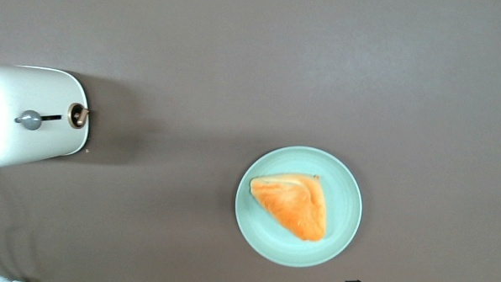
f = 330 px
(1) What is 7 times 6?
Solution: 7 times 6 is 42.
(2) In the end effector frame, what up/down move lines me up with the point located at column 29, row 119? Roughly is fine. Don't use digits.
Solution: Three inches up.
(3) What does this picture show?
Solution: It shows a piece of golden-brown bread or pastry on a pale green plate, with part of a white toaster-like appliance to the left on a grey-brown surface.
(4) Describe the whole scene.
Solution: A plain grey-brown surface is seen from above, and most of it is empty. A pale green round plate holding a roughly triangular piece of golden bread or pastry sits below the middle. A white appliance with a grey lever and a round dial comes in from the left edge.
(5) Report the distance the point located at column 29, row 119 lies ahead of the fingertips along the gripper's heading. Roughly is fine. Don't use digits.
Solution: Ten inches.
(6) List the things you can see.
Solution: plate, piece of bread or pastry, white toaster-like appliance, grey-brown surface
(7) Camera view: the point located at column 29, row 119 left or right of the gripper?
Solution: Left.
